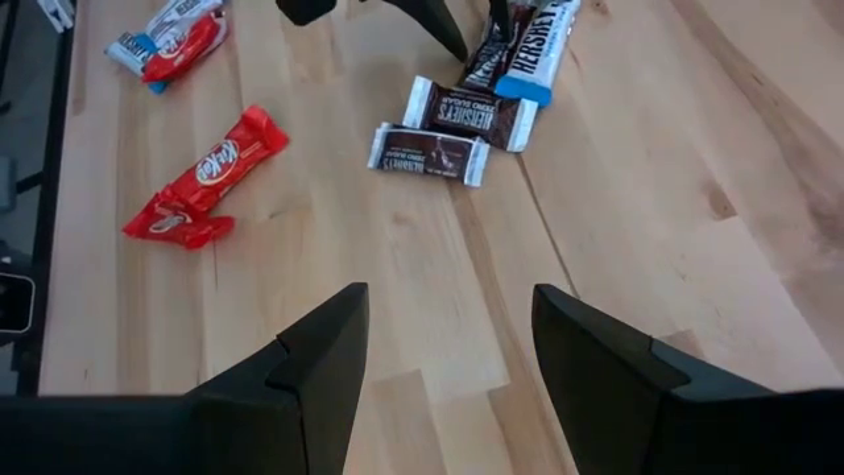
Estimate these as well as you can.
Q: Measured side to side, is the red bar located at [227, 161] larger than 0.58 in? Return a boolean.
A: true
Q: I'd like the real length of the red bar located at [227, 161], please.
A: I make the red bar located at [227, 161] about 3.2 in.
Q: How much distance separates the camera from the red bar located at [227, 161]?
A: The red bar located at [227, 161] sits about 11.5 in away.
